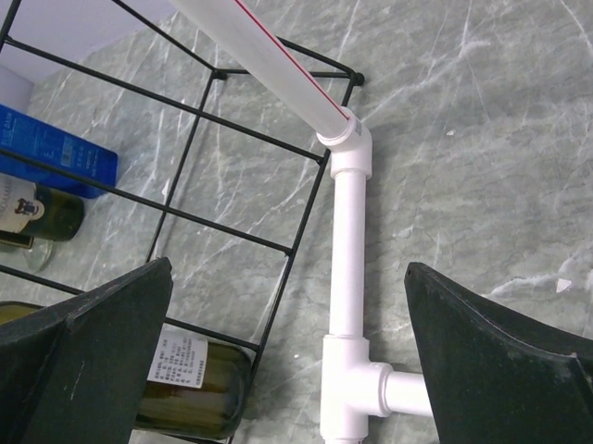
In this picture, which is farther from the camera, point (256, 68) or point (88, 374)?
point (256, 68)

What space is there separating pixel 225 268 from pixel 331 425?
0.188 m

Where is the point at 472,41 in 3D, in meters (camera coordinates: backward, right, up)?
(-0.320, 0.142, 0.146)

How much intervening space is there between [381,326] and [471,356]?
214mm

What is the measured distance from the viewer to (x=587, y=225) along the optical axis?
24.6 cm

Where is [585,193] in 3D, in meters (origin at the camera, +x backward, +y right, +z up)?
(-0.251, 0.184, 0.018)

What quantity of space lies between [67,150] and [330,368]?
440 mm

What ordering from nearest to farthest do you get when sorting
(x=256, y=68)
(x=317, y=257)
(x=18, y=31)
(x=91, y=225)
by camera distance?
(x=256, y=68), (x=317, y=257), (x=91, y=225), (x=18, y=31)

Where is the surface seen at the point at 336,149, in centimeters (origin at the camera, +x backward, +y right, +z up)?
(-31.6, 3.2, 5.7)

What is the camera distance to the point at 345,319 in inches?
11.41

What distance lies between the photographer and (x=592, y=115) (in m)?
0.259

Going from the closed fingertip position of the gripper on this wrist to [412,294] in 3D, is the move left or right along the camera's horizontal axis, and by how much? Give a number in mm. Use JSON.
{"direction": "right", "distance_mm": 45}

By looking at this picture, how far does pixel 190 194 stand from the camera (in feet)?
1.529

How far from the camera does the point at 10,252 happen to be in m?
0.684

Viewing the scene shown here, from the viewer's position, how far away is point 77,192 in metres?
0.559

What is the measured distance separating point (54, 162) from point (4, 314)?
0.274m

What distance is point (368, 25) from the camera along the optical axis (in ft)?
1.255

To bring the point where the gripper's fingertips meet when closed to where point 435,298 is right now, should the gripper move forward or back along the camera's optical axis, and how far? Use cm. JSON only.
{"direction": "back", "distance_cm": 3.2}

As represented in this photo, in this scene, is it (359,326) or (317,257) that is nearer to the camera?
(359,326)

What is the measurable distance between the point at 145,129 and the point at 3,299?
0.396m

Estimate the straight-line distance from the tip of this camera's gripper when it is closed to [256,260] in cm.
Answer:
24.1

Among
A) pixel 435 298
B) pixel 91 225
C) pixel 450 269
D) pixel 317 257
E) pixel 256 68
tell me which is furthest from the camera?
pixel 91 225

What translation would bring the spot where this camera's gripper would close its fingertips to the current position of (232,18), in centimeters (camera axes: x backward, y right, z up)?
(-5.3, -2.9, 12.1)

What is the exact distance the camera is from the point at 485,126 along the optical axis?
0.296 meters

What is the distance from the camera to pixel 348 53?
388 mm

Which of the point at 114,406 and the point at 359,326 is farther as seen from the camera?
the point at 359,326

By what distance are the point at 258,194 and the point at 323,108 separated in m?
0.148
